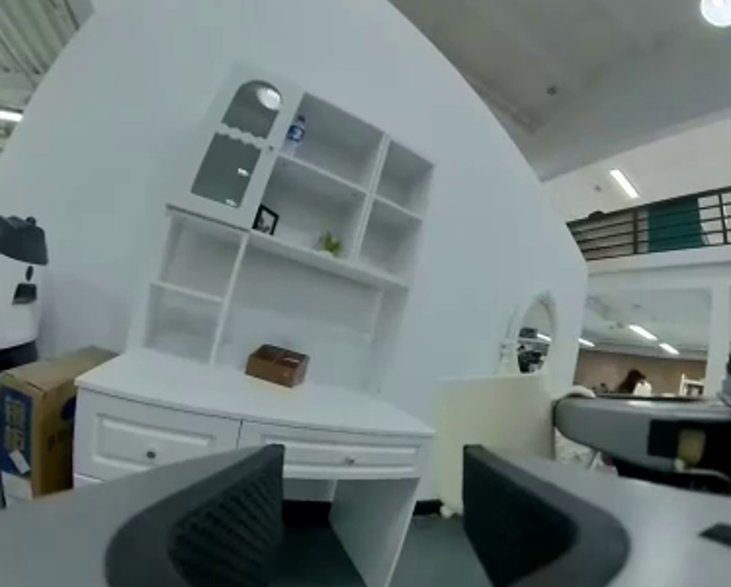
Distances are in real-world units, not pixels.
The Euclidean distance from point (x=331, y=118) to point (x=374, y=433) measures 49 inches.
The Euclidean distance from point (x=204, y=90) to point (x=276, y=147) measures 24 inches.
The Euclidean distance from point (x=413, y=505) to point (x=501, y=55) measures 226 inches.
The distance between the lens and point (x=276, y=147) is 40 inches.
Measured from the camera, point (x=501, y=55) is 148 inches away.
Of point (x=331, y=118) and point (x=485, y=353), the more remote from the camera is point (x=485, y=353).
